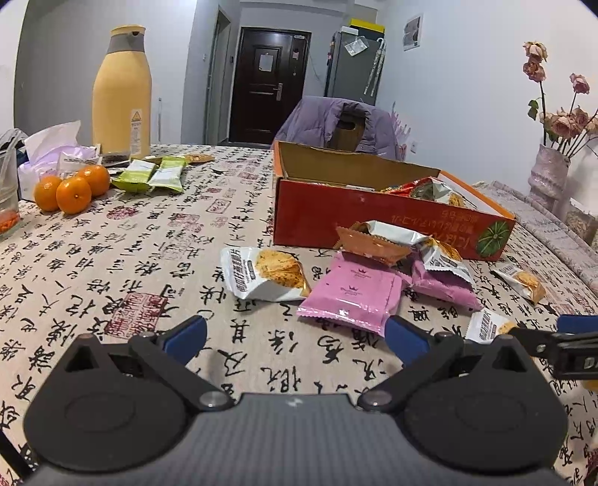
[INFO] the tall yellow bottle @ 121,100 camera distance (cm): 41.9
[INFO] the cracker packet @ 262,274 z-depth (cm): 21.2
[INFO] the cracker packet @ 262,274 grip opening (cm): 6.3
